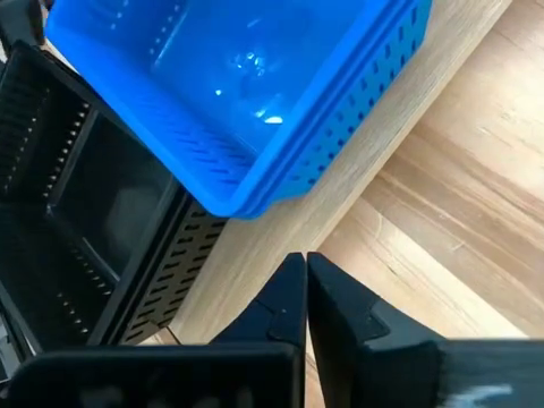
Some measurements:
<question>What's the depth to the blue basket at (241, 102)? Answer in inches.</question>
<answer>8.4 in</answer>
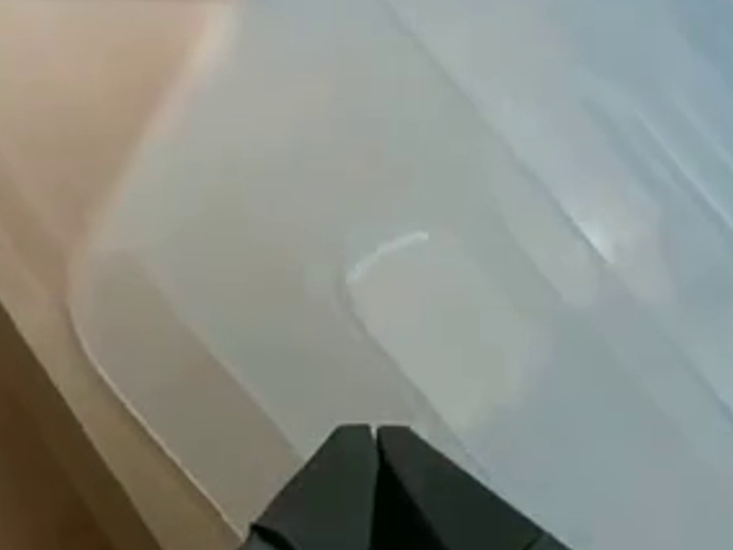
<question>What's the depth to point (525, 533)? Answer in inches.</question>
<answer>2.9 in</answer>
